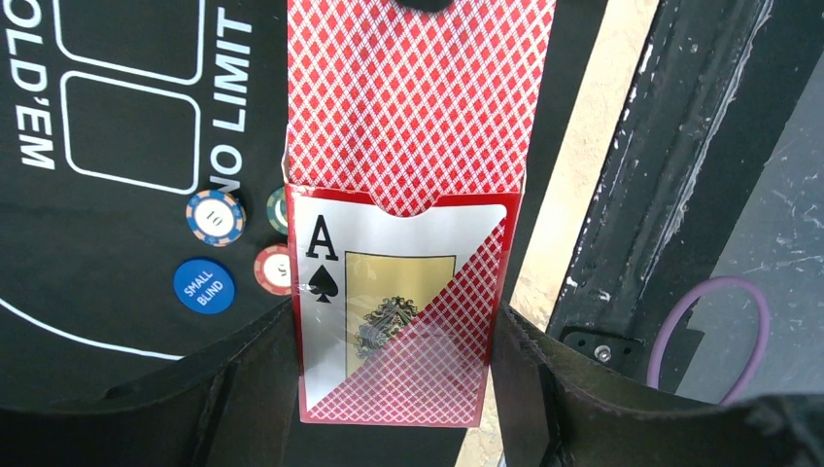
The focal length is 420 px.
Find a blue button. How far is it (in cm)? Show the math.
Pixel: (204, 284)
Endpoints: (174, 286), (234, 286)
Apparent size = 234 - 174 = 60 px
Real size: about 4.9 cm
Depth = focal length * real size / apparent size = 420 * 4.9 / 60 = 34.3 cm
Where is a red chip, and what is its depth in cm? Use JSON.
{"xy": [273, 274], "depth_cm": 31.4}
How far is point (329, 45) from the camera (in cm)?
10.0
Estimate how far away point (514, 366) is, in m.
0.106
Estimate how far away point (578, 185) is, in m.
0.308
